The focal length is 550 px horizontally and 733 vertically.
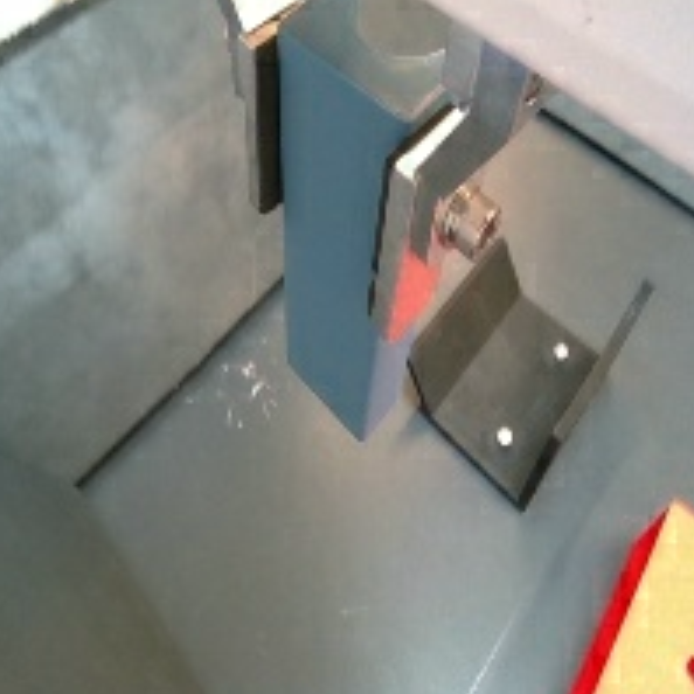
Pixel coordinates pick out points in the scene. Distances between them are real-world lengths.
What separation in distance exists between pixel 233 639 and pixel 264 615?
0.072 ft

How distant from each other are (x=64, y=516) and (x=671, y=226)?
1.696 ft

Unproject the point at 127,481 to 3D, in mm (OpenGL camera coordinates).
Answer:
(-153, -71, -372)

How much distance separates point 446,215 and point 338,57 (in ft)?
0.12

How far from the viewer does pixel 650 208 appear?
0.51m

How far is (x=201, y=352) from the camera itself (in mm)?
409

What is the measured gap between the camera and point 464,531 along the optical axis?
36.7 centimetres

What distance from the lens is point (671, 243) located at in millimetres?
492

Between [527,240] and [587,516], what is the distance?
191 mm

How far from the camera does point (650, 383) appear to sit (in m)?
0.42

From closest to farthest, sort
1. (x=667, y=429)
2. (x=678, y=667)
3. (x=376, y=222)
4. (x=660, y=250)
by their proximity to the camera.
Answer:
1. (x=376, y=222)
2. (x=678, y=667)
3. (x=667, y=429)
4. (x=660, y=250)

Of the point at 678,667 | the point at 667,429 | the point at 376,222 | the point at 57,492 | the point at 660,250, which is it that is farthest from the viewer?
the point at 660,250

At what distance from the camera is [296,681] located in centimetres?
32.0

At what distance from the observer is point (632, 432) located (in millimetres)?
406

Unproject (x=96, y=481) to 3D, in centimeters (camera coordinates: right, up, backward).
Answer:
(-17.6, -7.1, -37.1)

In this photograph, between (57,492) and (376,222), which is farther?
(57,492)

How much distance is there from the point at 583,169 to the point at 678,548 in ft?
0.99

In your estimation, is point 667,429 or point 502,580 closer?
point 502,580

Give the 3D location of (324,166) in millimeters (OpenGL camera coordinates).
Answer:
(-6, 34, -138)

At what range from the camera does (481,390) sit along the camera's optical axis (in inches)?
16.09

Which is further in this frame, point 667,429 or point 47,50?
point 667,429

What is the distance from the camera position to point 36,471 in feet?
1.13

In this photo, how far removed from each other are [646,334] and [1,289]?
47.1cm
